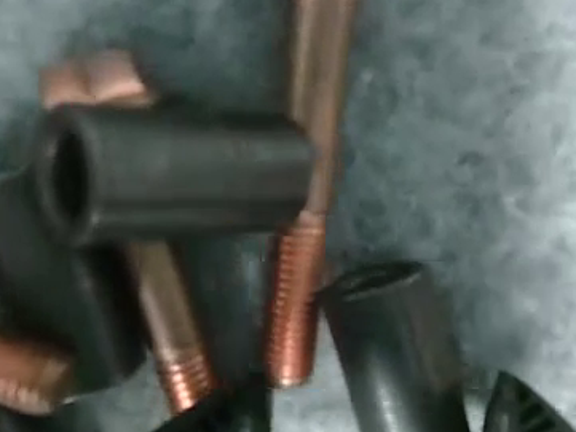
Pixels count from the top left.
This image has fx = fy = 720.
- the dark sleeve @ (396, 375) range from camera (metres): 0.11
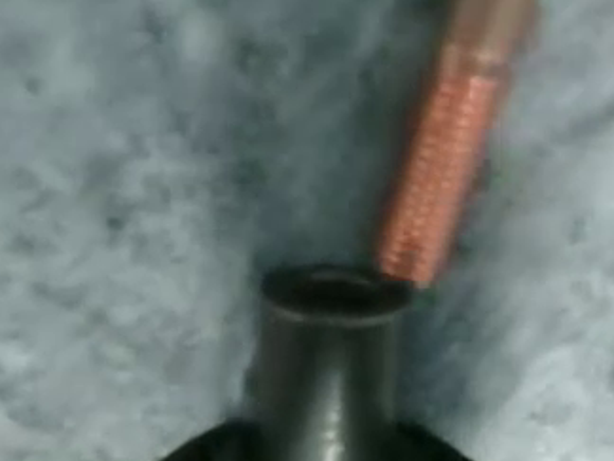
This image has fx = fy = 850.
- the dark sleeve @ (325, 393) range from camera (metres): 0.10
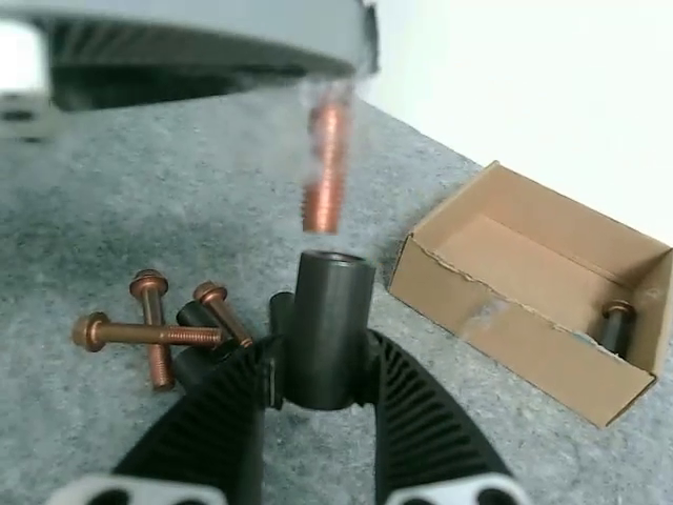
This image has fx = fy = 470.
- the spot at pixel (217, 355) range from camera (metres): 0.25
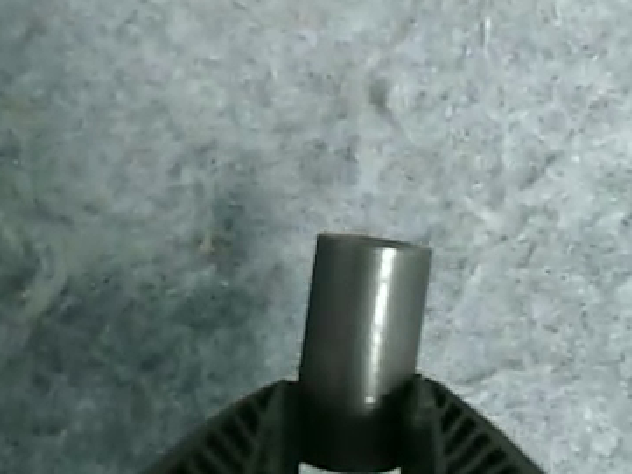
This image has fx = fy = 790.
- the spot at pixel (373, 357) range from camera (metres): 0.12
